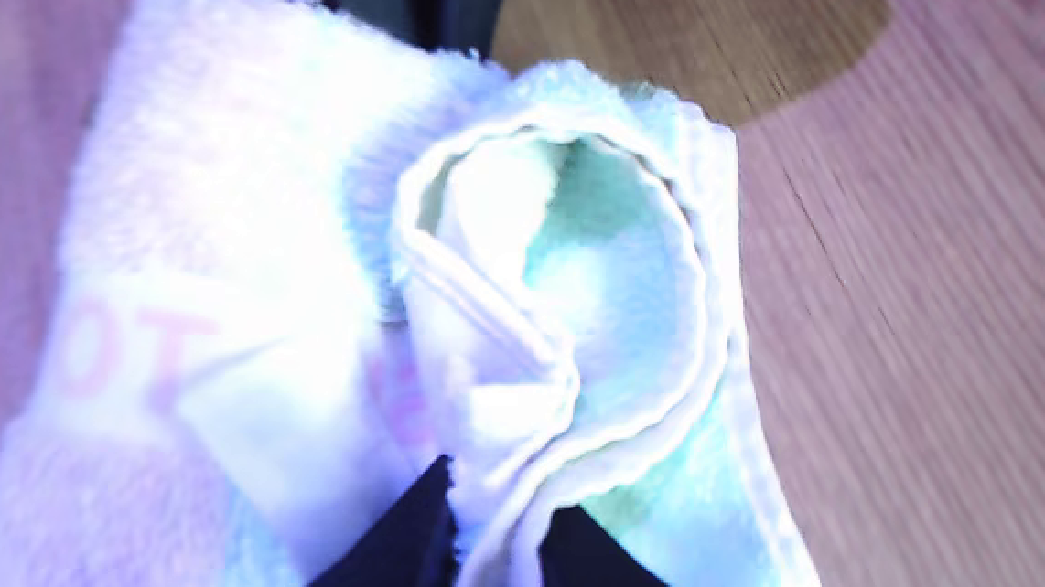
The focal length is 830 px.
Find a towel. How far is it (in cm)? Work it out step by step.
Location: (359, 255)
Opposite edges: (57, 309), (747, 364)
Size in the image = √((747 - 57)² + (364 - 309)²) = 692 px
Real size ≈ 11.5 cm
Distance = focal length · real size / size in the image = 830 · 11.5 / 692 = 13.8 cm
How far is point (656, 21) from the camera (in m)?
0.188
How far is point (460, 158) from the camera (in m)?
0.132
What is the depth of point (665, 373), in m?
0.128
